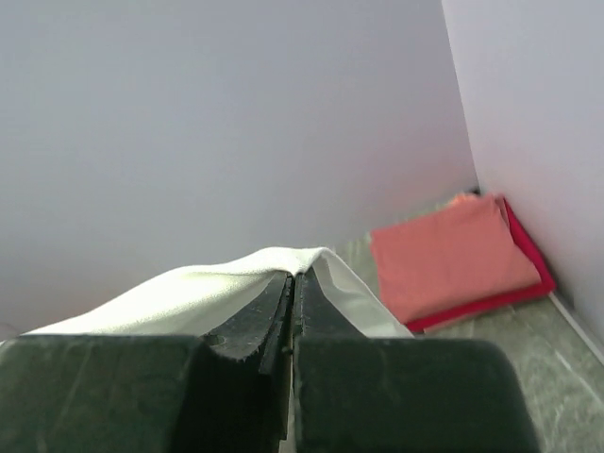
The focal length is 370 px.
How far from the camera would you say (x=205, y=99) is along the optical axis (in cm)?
63.2

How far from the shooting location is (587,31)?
0.320 m

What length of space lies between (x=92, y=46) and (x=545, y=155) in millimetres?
667

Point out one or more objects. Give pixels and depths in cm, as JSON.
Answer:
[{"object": "salmon-pink shirt", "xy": [448, 256], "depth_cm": 65.4}, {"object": "red shirt", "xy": [530, 247], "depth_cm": 61.8}]

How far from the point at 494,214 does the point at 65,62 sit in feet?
2.483

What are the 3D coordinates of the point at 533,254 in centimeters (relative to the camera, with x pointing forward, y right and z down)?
(60.7, 37.0, 4.9)

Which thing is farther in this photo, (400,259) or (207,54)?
(400,259)

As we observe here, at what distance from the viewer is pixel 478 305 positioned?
60.7 centimetres

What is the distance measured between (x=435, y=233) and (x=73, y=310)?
2.899ft

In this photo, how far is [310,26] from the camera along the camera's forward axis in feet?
1.907

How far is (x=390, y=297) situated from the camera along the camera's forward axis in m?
0.652

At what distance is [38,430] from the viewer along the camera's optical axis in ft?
0.096

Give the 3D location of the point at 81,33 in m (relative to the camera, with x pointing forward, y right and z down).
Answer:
(0.544, -0.338, -0.284)

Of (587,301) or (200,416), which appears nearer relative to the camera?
(200,416)

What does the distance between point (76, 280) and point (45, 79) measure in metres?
0.474

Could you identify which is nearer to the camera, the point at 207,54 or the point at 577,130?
the point at 577,130

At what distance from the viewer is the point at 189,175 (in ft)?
2.367

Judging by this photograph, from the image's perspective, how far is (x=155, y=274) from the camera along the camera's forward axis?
878mm
